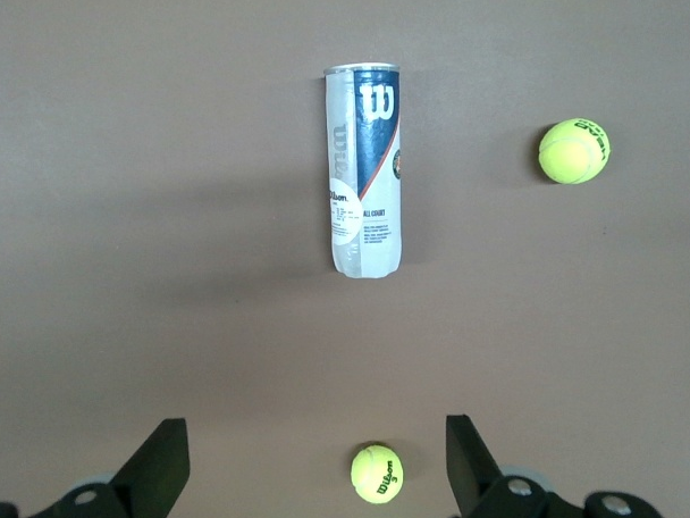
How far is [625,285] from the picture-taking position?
537mm

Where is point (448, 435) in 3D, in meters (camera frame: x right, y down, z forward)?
(0.037, 0.062, 0.154)

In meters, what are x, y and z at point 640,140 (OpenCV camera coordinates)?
(0.333, -0.134, 0.490)

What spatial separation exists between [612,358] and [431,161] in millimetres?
352

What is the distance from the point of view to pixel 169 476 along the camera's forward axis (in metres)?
0.132

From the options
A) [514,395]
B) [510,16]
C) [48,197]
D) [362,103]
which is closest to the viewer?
[362,103]

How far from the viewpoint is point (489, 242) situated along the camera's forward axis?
52.2 cm

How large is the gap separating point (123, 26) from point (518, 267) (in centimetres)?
51.4

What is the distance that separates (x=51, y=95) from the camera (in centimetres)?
47.5

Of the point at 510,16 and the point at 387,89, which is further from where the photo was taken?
the point at 510,16

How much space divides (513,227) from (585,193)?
89 mm

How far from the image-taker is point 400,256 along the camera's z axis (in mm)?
477

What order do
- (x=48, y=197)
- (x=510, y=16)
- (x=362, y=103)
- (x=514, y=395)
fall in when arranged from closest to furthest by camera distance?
(x=362, y=103) → (x=510, y=16) → (x=48, y=197) → (x=514, y=395)

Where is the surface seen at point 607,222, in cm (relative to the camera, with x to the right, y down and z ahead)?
(31.1, -4.4, 51.5)

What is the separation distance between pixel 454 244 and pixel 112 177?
403mm

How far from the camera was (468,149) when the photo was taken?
0.493 m

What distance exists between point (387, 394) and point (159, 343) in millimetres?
301

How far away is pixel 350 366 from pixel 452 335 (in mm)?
136

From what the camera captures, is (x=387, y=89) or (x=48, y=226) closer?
(x=387, y=89)

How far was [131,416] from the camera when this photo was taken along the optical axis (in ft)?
1.916

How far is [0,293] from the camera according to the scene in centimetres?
53.6

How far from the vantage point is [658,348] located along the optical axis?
56.1 centimetres

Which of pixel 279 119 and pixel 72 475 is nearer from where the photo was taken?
pixel 279 119
